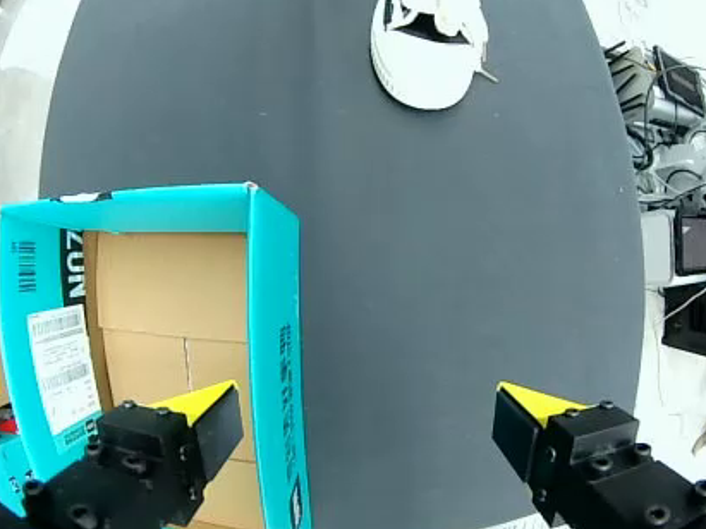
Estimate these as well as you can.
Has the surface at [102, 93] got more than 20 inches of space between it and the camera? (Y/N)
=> N
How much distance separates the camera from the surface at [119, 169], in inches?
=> 12.5
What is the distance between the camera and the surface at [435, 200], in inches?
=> 12.3
